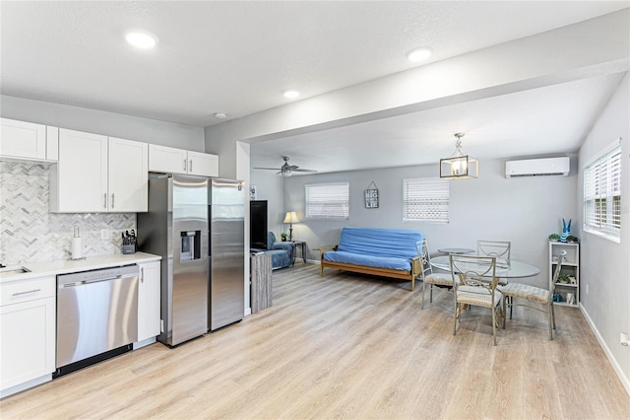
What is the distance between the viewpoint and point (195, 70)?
235 cm

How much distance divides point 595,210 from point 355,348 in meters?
3.34

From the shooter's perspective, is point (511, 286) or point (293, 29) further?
point (511, 286)

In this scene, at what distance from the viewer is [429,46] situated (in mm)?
1980

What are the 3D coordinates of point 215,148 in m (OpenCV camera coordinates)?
(-1.32, -0.81, 3.96)

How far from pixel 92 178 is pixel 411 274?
4854mm

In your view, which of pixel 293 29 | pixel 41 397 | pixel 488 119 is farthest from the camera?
pixel 488 119

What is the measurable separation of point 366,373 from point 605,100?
321cm

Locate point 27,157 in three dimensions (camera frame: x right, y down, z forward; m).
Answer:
(-2.41, -0.44, 2.52)

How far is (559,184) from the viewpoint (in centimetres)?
498

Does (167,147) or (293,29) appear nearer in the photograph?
(293,29)

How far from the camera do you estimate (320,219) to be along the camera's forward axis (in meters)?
7.86

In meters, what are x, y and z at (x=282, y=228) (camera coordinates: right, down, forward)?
(-0.91, 0.51, 8.33)

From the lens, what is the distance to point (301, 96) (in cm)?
288

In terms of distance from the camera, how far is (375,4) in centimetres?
158

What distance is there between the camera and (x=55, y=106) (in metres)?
2.97

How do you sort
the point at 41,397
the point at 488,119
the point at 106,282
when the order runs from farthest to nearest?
the point at 488,119 > the point at 106,282 > the point at 41,397

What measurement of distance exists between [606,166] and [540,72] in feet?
6.99

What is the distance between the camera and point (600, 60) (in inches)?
65.7

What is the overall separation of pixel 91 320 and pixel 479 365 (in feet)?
11.4

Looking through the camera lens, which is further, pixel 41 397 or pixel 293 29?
pixel 41 397

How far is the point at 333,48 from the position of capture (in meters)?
2.02

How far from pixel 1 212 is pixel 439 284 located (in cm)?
489
